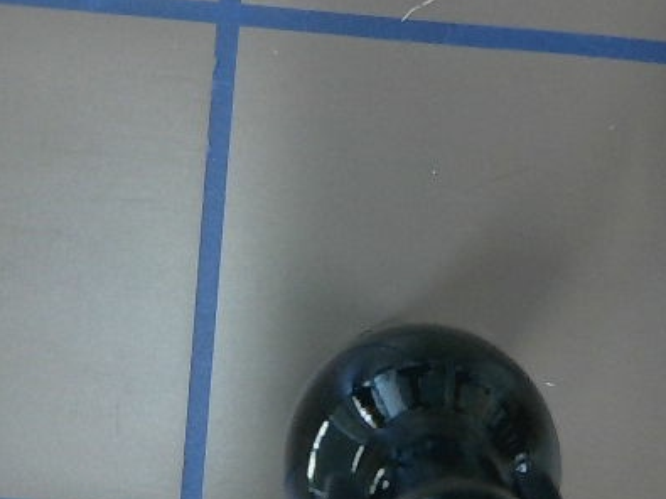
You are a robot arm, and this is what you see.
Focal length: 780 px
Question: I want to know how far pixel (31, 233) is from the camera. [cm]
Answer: 36.8

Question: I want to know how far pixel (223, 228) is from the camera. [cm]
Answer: 36.2

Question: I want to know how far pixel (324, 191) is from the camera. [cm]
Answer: 35.8

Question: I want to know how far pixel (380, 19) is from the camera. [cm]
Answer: 34.9

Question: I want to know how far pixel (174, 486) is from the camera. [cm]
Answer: 37.6

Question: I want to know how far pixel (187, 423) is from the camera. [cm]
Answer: 37.2

